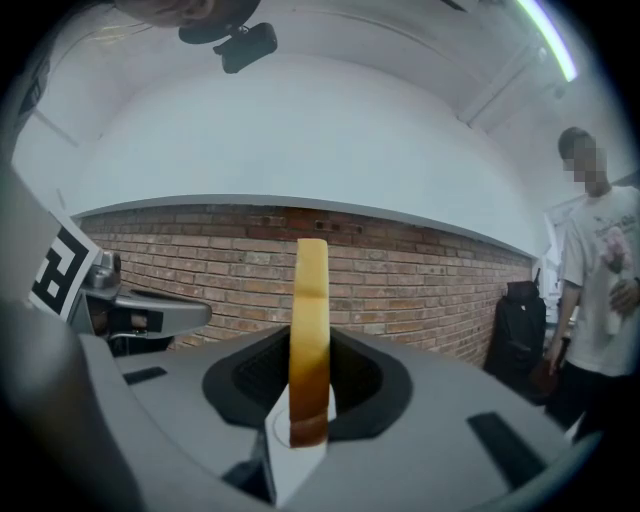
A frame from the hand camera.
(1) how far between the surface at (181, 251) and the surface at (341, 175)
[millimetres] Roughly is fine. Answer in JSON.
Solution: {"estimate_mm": 799}
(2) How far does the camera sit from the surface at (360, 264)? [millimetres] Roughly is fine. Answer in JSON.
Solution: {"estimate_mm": 664}
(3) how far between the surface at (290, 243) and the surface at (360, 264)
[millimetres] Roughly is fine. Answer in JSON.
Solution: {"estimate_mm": 323}
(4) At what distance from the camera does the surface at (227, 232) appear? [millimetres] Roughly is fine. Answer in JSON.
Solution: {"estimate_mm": 612}
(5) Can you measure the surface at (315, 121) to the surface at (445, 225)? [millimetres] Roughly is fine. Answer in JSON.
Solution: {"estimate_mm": 832}
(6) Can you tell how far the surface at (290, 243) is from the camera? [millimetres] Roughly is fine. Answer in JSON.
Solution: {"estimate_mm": 640}
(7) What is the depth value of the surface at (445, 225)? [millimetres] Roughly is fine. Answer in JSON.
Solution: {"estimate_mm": 626}
